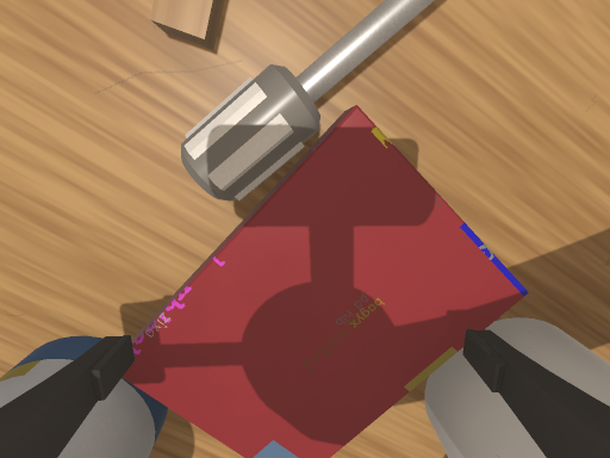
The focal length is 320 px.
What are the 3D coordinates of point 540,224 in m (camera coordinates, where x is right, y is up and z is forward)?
(0.098, 0.002, 0.132)

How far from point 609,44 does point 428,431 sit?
0.181m

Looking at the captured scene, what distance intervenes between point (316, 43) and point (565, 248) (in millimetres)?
133

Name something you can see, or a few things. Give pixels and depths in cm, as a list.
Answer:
- box (322, 303): 11.1 cm
- screwdriver (280, 110): 9.1 cm

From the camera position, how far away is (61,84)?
109 millimetres

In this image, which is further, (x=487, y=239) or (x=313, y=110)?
(x=487, y=239)

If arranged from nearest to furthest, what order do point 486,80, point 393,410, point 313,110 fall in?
point 313,110 < point 486,80 < point 393,410

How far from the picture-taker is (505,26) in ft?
0.365

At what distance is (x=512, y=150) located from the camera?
4.85 inches

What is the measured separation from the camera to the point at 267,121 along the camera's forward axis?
0.092 meters

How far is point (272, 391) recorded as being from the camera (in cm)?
12.0

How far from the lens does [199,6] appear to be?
95mm

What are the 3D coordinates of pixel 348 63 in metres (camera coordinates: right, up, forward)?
(0.013, 0.050, 0.096)

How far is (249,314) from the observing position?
111mm

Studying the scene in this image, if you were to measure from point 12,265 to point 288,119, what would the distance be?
12.6 cm

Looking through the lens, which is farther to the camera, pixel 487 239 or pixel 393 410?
pixel 393 410

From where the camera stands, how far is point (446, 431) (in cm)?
13.2

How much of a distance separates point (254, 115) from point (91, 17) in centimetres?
6.9
